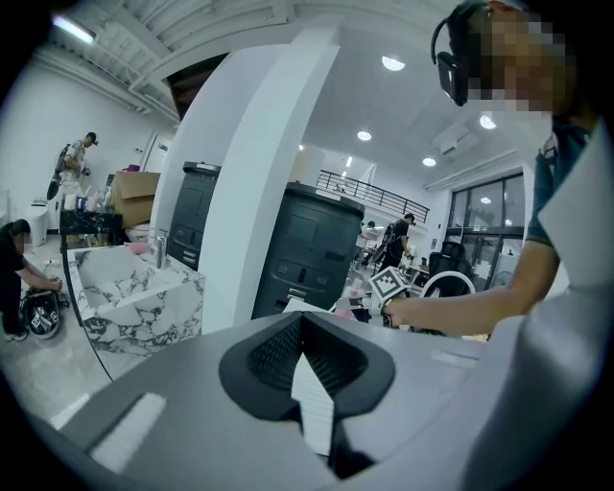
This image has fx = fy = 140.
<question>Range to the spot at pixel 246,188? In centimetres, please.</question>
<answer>The camera is separated from the spot at pixel 246,188 by 49.0 centimetres.</answer>
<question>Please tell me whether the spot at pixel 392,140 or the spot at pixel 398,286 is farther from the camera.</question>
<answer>Looking at the spot at pixel 392,140 and the spot at pixel 398,286, the one further back is the spot at pixel 392,140.</answer>
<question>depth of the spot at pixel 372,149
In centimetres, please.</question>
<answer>The camera is separated from the spot at pixel 372,149 by 495.1 centimetres.</answer>
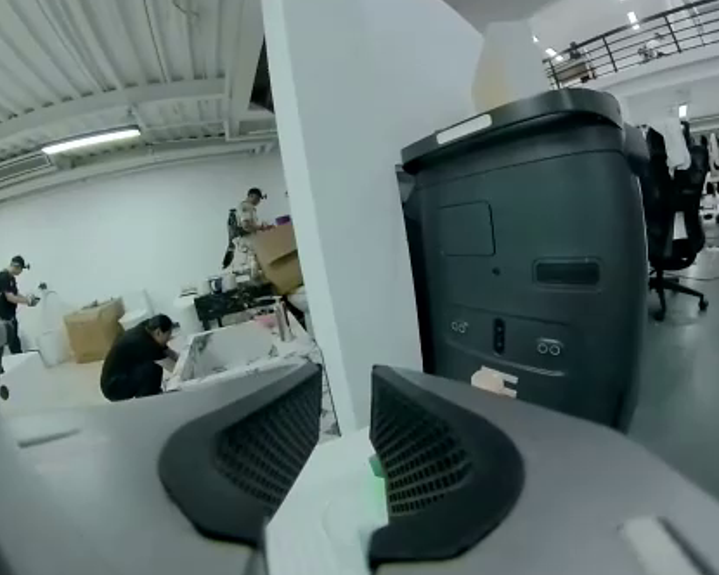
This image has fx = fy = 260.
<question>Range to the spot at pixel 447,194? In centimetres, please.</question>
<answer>The camera is separated from the spot at pixel 447,194 by 59.5 centimetres.</answer>
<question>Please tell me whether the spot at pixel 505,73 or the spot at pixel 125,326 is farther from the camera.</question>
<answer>Looking at the spot at pixel 505,73 and the spot at pixel 125,326, the one further back is the spot at pixel 125,326.</answer>
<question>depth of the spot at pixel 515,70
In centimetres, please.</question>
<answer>The camera is separated from the spot at pixel 515,70 by 107.8 centimetres.</answer>
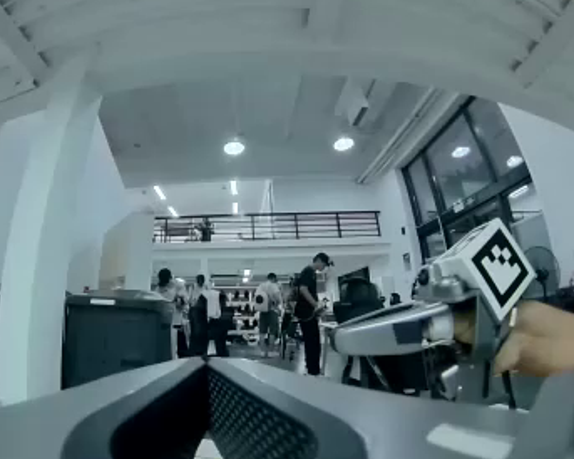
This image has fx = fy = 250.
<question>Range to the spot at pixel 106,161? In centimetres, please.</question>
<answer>The camera is separated from the spot at pixel 106,161 by 290.1 centimetres.</answer>
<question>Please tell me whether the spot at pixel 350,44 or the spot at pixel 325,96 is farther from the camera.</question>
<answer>Looking at the spot at pixel 350,44 and the spot at pixel 325,96, the one further back is the spot at pixel 325,96.</answer>
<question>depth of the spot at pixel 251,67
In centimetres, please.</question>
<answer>The camera is separated from the spot at pixel 251,67 by 142.4 centimetres.</answer>
